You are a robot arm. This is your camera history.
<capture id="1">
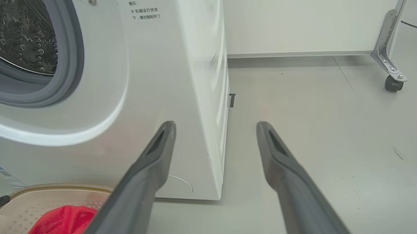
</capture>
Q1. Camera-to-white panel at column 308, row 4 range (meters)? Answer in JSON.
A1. {"result_m": 0.688}

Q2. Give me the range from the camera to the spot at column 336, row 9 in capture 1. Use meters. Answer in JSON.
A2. {"result_m": 0.686}

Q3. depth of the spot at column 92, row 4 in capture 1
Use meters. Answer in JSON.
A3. {"result_m": 0.214}

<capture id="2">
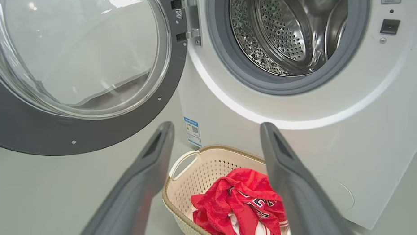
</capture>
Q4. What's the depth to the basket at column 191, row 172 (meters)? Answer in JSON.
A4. {"result_m": 0.551}

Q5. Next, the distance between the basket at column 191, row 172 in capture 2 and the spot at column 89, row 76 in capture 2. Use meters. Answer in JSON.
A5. {"result_m": 0.315}

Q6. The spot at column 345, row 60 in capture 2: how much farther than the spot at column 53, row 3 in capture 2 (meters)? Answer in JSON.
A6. {"result_m": 0.060}

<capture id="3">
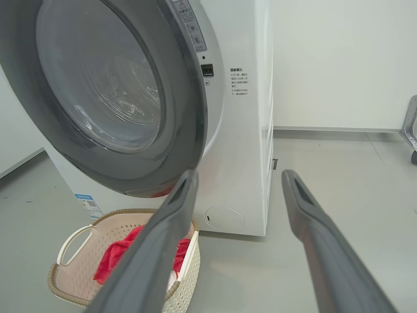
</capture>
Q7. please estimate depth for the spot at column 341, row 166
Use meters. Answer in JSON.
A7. {"result_m": 0.795}

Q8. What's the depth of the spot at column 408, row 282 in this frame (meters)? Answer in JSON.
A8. {"result_m": 0.402}

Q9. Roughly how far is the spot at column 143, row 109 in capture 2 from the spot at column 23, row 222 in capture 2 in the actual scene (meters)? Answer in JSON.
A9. {"result_m": 0.486}

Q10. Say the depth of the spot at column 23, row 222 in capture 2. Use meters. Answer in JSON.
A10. {"result_m": 0.576}

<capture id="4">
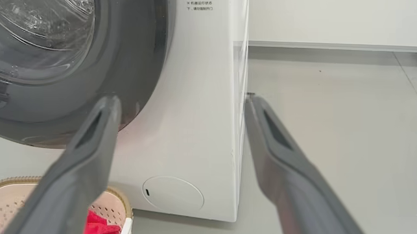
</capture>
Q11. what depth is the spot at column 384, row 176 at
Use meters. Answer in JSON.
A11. {"result_m": 0.681}

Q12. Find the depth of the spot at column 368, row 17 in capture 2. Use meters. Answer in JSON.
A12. {"result_m": 0.324}

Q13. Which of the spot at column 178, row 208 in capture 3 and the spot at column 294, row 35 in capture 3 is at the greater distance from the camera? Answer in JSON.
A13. {"result": "spot at column 294, row 35 in capture 3"}

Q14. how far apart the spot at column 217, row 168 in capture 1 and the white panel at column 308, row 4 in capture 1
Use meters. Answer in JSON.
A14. {"result_m": 0.635}

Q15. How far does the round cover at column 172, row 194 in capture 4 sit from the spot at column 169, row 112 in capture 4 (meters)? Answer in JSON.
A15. {"result_m": 0.177}

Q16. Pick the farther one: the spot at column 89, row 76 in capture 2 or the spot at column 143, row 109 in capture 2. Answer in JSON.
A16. {"result": "spot at column 143, row 109 in capture 2"}

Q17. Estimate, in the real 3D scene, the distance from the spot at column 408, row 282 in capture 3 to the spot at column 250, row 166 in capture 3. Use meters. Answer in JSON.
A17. {"result_m": 0.450}

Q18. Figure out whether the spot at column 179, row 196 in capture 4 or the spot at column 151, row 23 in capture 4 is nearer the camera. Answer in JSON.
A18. {"result": "spot at column 151, row 23 in capture 4"}

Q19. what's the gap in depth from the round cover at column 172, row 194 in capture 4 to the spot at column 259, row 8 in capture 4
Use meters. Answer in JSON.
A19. {"result_m": 0.388}

